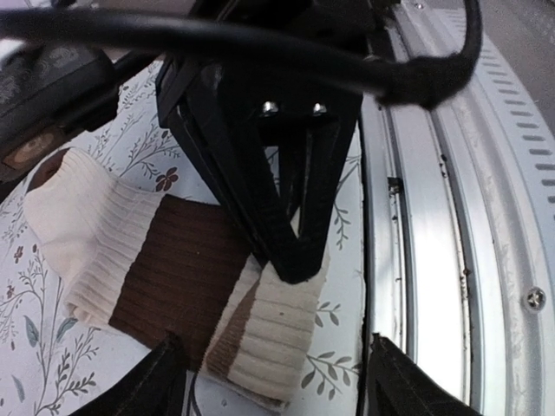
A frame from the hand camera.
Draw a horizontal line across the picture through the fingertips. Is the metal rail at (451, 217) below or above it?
Above
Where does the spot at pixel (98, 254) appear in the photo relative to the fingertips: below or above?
Above
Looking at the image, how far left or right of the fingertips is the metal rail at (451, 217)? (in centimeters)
Right 8.3 centimeters
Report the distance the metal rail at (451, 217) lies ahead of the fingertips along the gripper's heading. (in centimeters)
Approx. 4.6 centimeters
